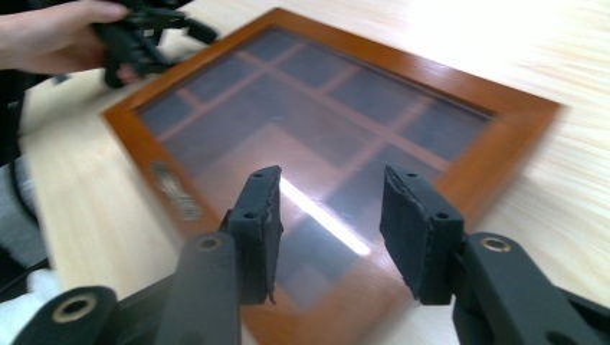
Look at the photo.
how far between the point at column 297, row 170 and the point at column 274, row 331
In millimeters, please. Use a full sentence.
The point at column 297, row 170 and the point at column 274, row 331 sit about 109 mm from each other.
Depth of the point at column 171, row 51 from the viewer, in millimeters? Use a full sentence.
The distance from the camera to the point at column 171, row 51 comes out to 432 mm.
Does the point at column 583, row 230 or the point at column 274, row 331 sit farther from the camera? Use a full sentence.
In terms of distance to the camera, between the point at column 583, row 230 and the point at column 274, row 331 the larger belongs to the point at column 583, row 230.
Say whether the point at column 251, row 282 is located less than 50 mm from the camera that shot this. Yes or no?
no
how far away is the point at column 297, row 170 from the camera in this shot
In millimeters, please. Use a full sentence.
The camera depth at the point at column 297, row 170 is 216 mm.
